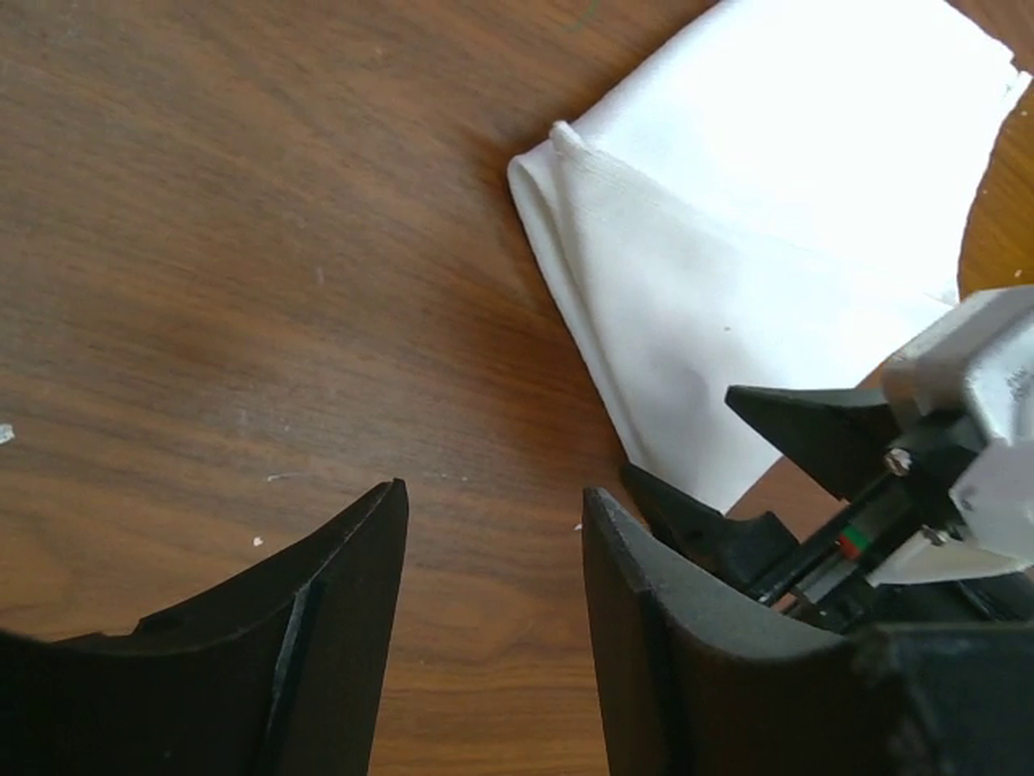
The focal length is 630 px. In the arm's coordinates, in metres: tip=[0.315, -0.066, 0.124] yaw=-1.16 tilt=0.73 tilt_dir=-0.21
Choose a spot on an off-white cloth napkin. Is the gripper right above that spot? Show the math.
Off-white cloth napkin: pixel (748, 219)
Spot straight below the gripper: (369, 388)
Offset right in the image ≈ 0.189 m
Offset up in the image ≈ 0.065 m
Image right, in the arm's axes = (cos(yaw), sin(yaw)) = (cos(-1.16), sin(-1.16)) = (0.399, -0.917)
Image up, in the arm's axes = (-sin(yaw), cos(yaw)) = (0.917, 0.399)
Move = offset right × image right + offset up × image up = 0.189 × (0.399, -0.917) + 0.065 × (0.917, 0.399) = (0.135, -0.147) m
New position = tip + move = (0.315, -0.066) + (0.135, -0.147) = (0.450, -0.213) m
Length of the move = √(0.135² + (-0.147)²) = 0.200 m
Lined up (within 0.02 m)? 0.200 ≥ 0.02, so no
